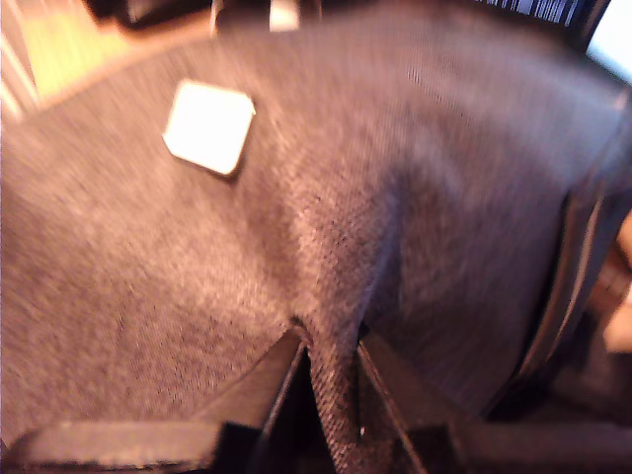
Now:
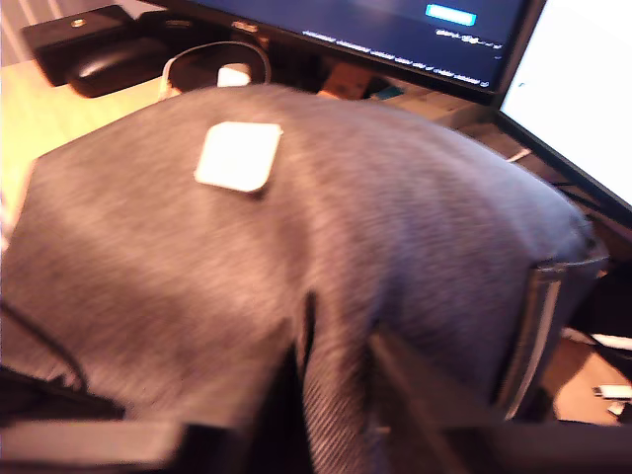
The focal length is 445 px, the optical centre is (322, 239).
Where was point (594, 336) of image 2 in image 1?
out of view
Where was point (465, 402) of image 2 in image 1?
on the gripper
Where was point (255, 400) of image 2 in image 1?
on the gripper
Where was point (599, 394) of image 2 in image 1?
out of view
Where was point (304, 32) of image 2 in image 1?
out of view
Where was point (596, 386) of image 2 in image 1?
out of view
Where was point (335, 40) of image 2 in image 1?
out of view
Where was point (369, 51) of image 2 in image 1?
out of view
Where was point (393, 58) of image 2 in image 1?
out of view
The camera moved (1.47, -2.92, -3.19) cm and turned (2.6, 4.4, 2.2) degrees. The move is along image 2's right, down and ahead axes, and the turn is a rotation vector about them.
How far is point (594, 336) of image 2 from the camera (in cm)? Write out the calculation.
Same point in image 1: out of view, so can't triangulate
Depth ~ 42.7 cm
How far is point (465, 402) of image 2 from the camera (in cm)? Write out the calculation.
Same point in image 1: it moves with the camera, so can't triangulate
Depth ~ 8.5 cm
